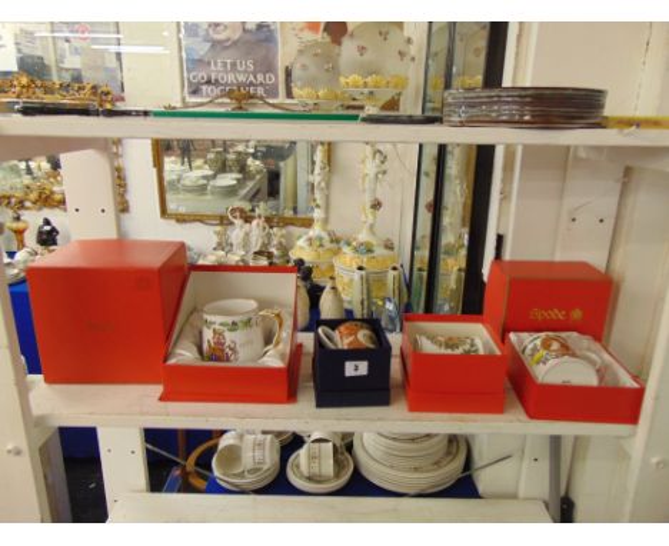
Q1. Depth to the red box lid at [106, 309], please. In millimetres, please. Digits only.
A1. 911

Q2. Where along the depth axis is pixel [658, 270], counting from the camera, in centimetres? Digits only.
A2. 104.8

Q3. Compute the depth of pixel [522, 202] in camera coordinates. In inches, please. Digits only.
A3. 41.3

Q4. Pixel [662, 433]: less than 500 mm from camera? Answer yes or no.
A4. No.

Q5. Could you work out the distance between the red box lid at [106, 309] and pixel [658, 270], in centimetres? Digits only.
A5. 81.2

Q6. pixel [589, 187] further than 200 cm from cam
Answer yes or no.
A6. No.

